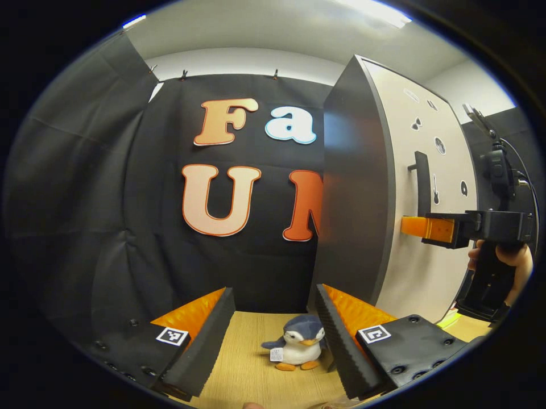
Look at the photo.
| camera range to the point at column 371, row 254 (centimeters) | 26.2 |
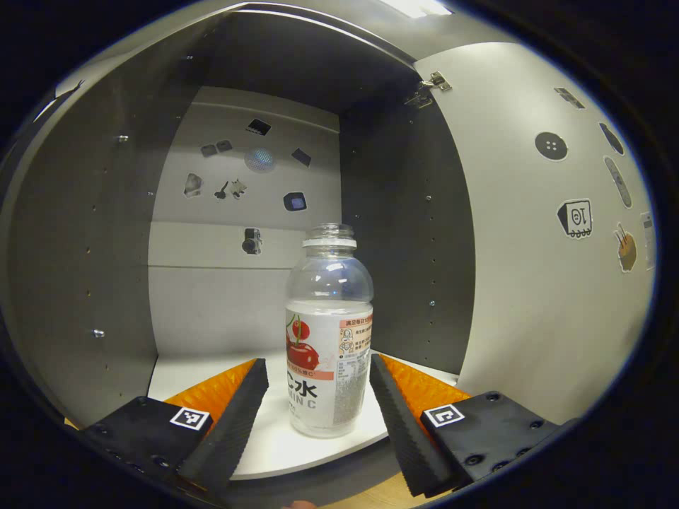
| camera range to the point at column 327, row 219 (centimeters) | 43.7 |
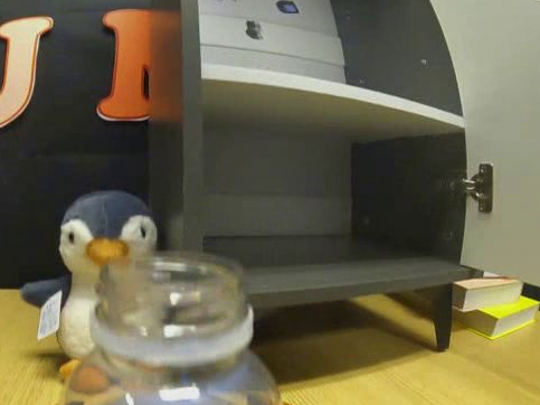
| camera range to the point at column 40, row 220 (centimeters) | 59.0 |
